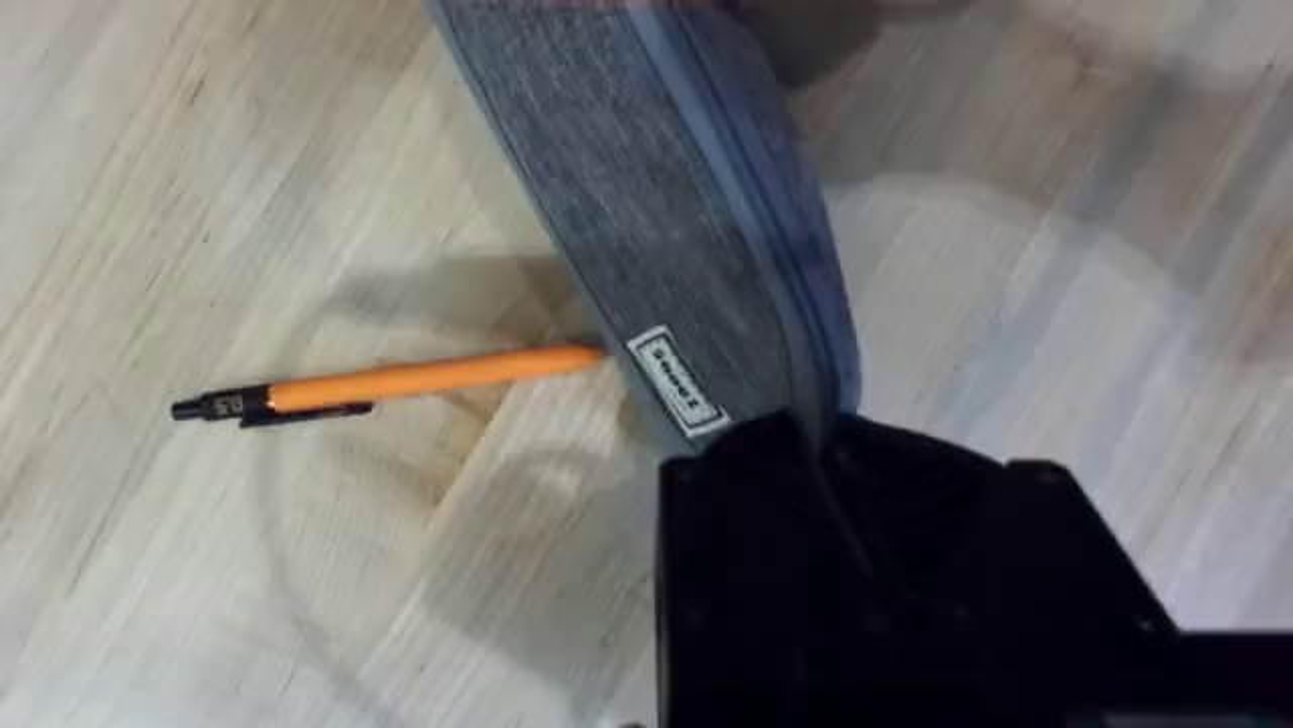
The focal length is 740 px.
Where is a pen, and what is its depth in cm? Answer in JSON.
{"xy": [338, 395], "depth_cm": 25.2}
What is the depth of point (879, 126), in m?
0.276
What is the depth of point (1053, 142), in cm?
28.1
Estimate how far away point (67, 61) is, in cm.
25.2
